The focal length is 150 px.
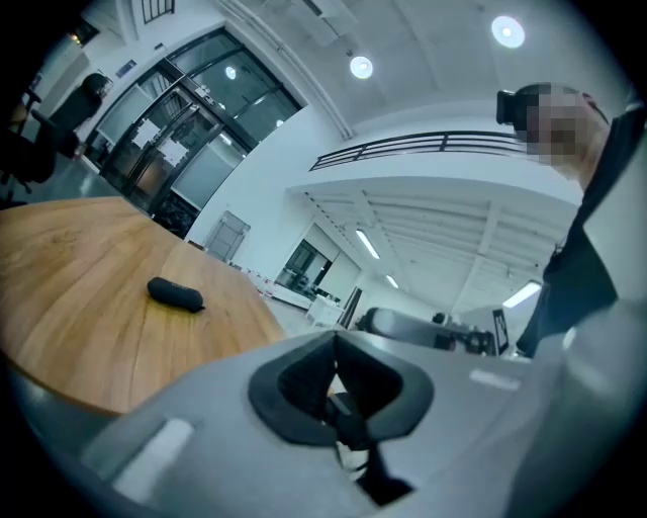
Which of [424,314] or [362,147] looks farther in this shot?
[424,314]

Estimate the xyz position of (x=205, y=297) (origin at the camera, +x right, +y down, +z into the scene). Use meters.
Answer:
(-0.427, 0.139, 0.429)

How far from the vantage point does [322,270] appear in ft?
15.62

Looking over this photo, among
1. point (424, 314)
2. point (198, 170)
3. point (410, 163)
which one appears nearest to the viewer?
point (410, 163)

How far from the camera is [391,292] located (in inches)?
197.73

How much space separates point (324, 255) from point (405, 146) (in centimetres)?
350.6

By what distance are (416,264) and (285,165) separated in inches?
143.20

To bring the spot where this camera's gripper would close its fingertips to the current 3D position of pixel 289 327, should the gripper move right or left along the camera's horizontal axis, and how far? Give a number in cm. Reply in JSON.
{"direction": "left", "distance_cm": 86.6}

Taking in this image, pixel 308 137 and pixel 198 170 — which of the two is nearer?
pixel 198 170

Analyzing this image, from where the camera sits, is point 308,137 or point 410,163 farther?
point 308,137

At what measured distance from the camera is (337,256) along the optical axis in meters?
4.89

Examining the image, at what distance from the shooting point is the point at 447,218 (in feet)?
5.40

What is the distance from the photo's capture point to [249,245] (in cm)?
305.1

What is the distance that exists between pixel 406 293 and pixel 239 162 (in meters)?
5.91

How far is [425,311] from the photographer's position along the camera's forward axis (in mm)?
4179

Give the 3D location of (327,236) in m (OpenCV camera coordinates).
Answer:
(-0.104, -0.626, 4.499)

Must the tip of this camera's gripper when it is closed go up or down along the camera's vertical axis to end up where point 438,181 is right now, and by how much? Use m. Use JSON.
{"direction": "up", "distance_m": 0.769}

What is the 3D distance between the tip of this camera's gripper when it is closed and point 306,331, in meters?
3.58

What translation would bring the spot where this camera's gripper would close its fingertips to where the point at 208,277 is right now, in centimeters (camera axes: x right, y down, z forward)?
(-54.8, 3.7, 46.1)

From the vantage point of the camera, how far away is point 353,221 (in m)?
3.34

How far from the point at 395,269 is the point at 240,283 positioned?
390.3cm

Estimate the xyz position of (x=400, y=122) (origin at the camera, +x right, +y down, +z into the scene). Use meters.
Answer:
(1.456, -2.795, 2.397)

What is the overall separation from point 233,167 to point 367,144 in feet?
8.96

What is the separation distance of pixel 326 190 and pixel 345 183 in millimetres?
523

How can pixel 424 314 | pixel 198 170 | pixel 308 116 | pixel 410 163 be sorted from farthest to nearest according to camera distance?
pixel 424 314 > pixel 308 116 > pixel 198 170 > pixel 410 163

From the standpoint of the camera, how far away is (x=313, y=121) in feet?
9.77

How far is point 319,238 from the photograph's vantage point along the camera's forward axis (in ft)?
14.45
